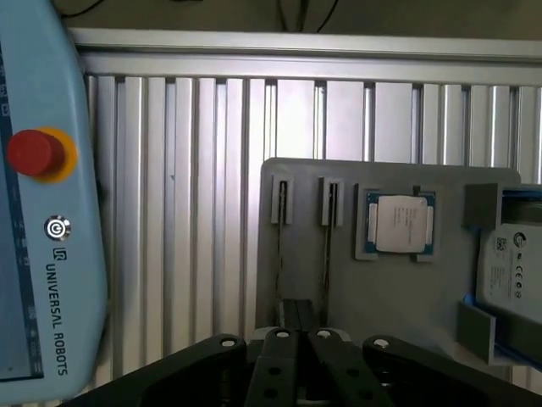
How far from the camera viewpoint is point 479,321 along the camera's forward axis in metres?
0.238

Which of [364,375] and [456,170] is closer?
[364,375]

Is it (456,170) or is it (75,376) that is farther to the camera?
(456,170)

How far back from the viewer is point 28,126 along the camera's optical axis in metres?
0.218

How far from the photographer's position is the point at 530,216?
0.211 meters

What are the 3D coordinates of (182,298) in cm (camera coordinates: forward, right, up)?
(26.5, -7.0, -7.3)

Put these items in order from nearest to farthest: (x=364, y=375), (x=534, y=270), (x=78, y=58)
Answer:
(x=364, y=375), (x=534, y=270), (x=78, y=58)

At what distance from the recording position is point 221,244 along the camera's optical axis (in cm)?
26.9

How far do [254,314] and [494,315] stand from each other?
6.97 inches

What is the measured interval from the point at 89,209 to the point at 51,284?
0.192 ft

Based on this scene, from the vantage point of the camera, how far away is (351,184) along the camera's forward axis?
26.1 cm

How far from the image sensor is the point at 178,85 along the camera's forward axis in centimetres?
26.4

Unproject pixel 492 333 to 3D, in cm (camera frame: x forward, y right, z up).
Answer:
(22.6, 15.2, -8.6)

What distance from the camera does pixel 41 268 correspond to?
226mm

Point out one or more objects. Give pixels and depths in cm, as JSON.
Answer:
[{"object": "hard drive", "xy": [513, 264], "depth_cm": 22.2}, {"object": "ram", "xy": [328, 255], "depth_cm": 26.0}, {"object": "gray holder", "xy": [381, 297], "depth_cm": 26.2}, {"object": "processor chip", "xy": [400, 224], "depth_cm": 24.8}]

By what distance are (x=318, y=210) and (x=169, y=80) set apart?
0.158 m

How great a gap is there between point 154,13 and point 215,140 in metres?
1.078

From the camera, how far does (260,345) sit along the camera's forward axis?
0.356 feet
